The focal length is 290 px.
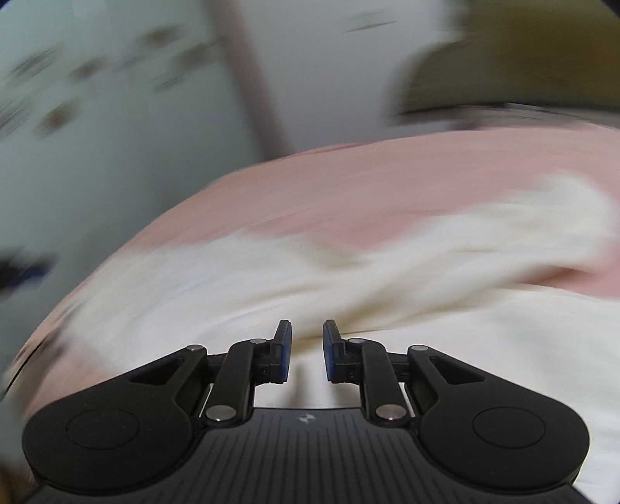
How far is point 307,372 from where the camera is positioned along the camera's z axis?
0.15m

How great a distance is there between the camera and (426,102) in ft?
3.73

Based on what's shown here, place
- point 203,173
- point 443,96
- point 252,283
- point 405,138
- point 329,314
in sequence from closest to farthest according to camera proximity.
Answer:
point 329,314 → point 252,283 → point 405,138 → point 443,96 → point 203,173

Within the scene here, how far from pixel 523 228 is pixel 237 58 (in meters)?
1.80

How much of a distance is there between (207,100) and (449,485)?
5.291 feet

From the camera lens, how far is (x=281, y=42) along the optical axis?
4.182 ft

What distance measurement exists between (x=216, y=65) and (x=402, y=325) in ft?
5.52

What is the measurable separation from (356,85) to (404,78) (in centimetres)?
26.2

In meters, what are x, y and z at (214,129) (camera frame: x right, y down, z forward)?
(-0.497, -0.678, 1.340)

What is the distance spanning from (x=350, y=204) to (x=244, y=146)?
4.491 ft

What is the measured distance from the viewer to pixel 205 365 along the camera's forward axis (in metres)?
0.08

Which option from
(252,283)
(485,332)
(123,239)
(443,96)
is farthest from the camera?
(443,96)

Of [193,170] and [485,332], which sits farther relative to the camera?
[193,170]

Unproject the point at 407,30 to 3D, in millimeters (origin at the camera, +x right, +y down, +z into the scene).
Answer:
(464, -1085, 984)

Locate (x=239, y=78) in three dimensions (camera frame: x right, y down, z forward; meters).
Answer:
(-0.419, -1.090, 1.454)

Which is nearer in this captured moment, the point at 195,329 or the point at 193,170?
the point at 195,329

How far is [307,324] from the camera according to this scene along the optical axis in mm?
214

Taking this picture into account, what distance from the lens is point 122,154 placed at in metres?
0.91

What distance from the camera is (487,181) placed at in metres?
0.32

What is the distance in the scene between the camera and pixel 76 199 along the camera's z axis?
761 mm

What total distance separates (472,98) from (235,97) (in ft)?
4.15

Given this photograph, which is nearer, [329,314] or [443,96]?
[329,314]

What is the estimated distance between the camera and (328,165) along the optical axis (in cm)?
59.2
